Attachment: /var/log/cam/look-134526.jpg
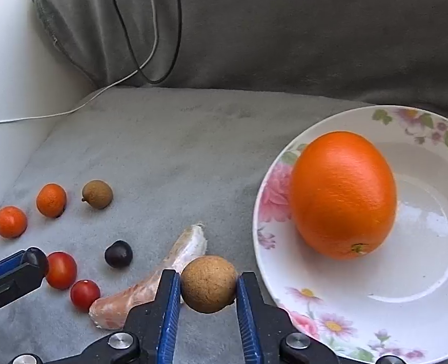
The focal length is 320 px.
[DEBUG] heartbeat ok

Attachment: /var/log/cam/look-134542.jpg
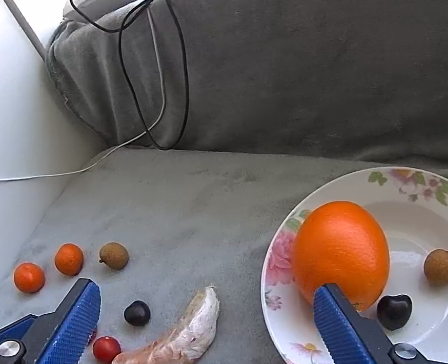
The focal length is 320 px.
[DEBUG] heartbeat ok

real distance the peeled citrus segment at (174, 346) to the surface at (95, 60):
36 centimetres.
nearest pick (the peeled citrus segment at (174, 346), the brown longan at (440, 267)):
The brown longan.
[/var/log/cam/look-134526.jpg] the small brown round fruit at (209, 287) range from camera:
12 centimetres.
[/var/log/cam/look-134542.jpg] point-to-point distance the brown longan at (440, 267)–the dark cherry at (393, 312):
5 centimetres.
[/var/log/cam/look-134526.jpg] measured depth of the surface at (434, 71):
22 centimetres.
